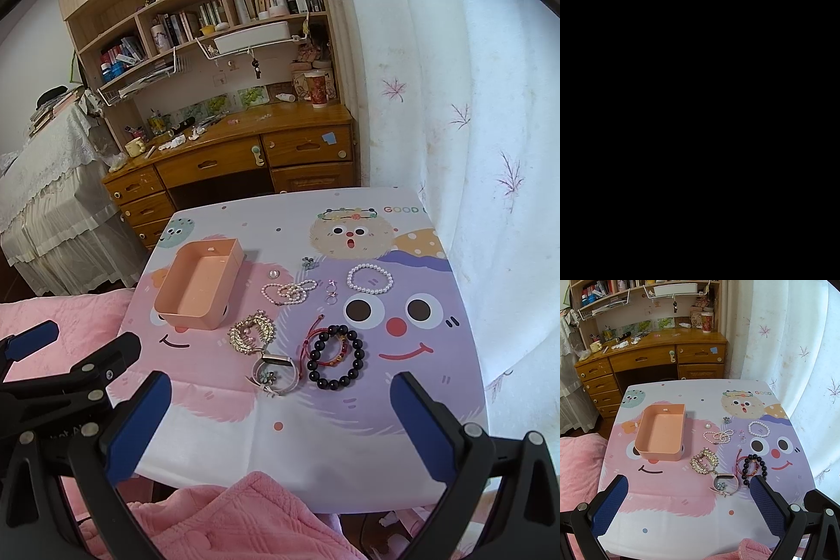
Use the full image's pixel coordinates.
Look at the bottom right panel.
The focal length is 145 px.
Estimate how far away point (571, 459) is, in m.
0.531
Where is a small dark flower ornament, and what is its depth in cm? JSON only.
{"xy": [726, 420], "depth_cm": 45.6}
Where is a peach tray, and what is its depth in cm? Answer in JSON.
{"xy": [659, 432], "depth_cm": 45.1}
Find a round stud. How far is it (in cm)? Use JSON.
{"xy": [707, 425], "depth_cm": 45.7}
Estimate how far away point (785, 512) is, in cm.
6.0
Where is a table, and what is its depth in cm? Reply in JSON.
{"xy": [664, 534], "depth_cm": 27.9}
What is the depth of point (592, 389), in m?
1.019
